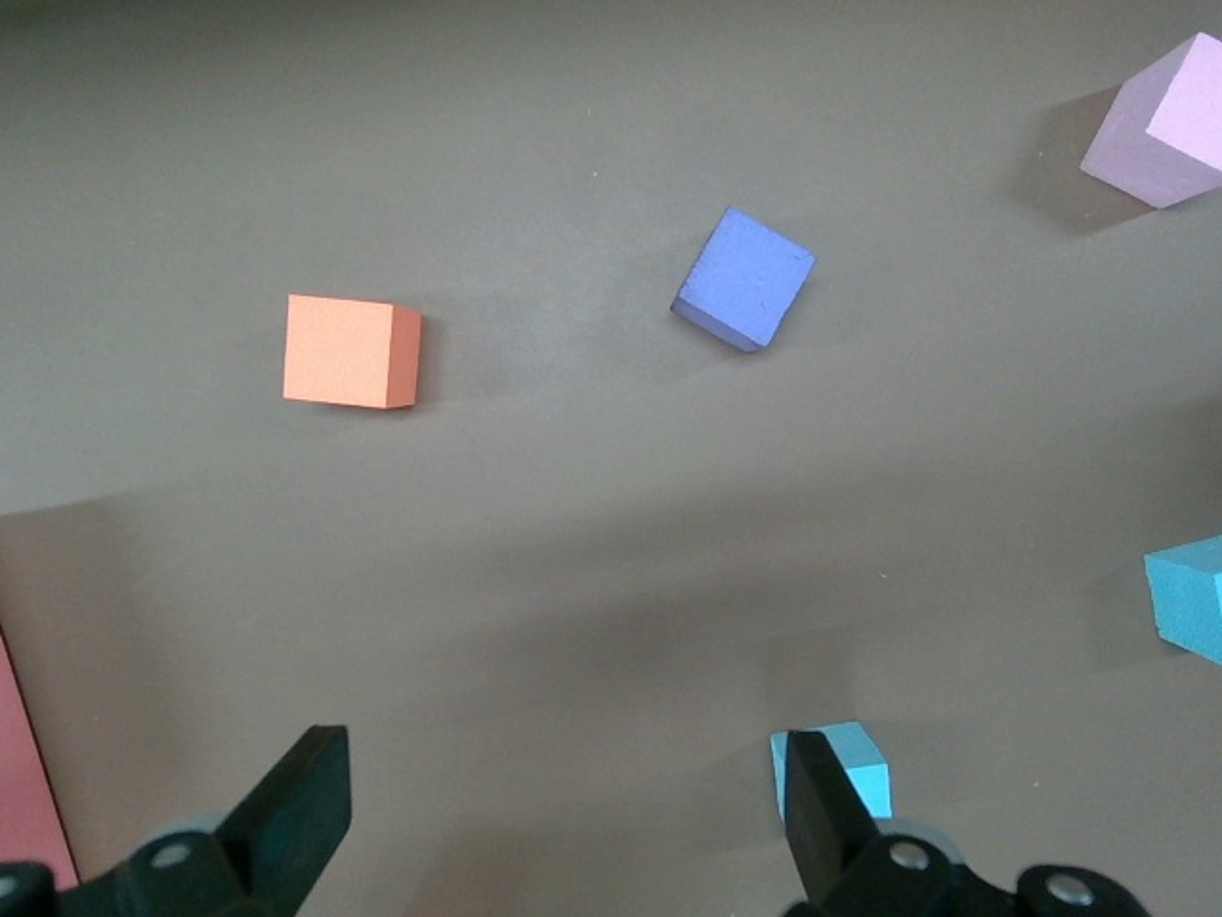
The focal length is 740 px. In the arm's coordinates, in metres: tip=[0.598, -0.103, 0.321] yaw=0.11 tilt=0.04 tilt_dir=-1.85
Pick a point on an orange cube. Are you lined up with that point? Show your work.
Orange cube: at (350, 348)
Where the gripper would land: (609, 499)
Error right in the image ≈ -0.144 m
Error up in the image ≈ 0.099 m
Image right, in the arm's axes = (cos(yaw), sin(yaw)) = (cos(0.11), sin(0.11)) = (0.994, 0.110)
Image up, in the arm's axes = (-sin(yaw), cos(yaw)) = (-0.110, 0.994)
Move = error right × image right + error up × image up = -0.144 × (0.994, 0.110) + 0.099 × (-0.110, 0.994) = (-0.154, 0.083) m
Goal = tip + move = (0.598, -0.103) + (-0.154, 0.083) = (0.444, -0.020) m
Length of the move = √((-0.154)² + 0.083²) = 0.175 m
Lined up (within 0.02 m)? 0.175 ≥ 0.02, so no
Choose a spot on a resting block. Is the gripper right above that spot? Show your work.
Resting block: at (745, 281)
Where the gripper would land: (609, 499)
Error right in the image ≈ 0.081 m
Error up in the image ≈ 0.132 m
Image right, in the arm's axes = (cos(yaw), sin(yaw)) = (cos(0.11), sin(0.11)) = (0.994, 0.110)
Image up, in the arm's axes = (-sin(yaw), cos(yaw)) = (-0.110, 0.994)
Move = error right × image right + error up × image up = 0.081 × (0.994, 0.110) + 0.132 × (-0.110, 0.994) = (0.066, 0.140) m
Goal = tip + move = (0.598, -0.103) + (0.066, 0.140) = (0.664, 0.037) m
Length of the move = √(0.066² + 0.140²) = 0.155 m
Lined up (within 0.02 m)? 0.155 ≥ 0.02, so no
